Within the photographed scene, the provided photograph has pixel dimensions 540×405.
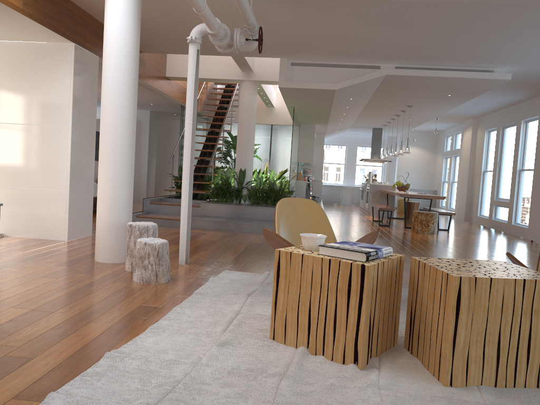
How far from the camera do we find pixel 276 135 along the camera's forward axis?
12714 mm

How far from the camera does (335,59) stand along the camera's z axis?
7.03 metres

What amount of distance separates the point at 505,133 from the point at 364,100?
3.67 m

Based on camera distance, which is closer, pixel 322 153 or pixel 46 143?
pixel 46 143

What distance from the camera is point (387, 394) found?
2.00 metres

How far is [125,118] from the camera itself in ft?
14.3

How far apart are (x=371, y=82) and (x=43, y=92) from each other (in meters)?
4.66

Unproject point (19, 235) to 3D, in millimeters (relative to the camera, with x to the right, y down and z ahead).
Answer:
(-2960, 395, 5521)

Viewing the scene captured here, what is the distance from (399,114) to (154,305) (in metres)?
9.18

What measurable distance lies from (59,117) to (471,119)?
10.4 m

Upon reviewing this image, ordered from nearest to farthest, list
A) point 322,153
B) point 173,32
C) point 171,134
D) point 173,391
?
point 173,391
point 173,32
point 171,134
point 322,153

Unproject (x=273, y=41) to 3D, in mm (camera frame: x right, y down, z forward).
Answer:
(53, -2164, 6282)

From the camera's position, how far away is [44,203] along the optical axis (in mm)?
5469

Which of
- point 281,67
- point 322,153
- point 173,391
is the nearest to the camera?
point 173,391

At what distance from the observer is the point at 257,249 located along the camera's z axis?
224 inches

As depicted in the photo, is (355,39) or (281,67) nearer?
(355,39)

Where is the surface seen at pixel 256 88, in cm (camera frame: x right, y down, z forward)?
(-25, -206, 844)

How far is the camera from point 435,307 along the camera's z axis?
7.44 ft

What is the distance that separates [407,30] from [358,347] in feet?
14.3

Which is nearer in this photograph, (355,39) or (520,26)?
(520,26)

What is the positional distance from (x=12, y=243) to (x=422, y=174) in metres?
13.8

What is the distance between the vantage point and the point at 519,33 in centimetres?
535

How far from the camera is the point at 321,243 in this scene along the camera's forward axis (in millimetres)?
2579
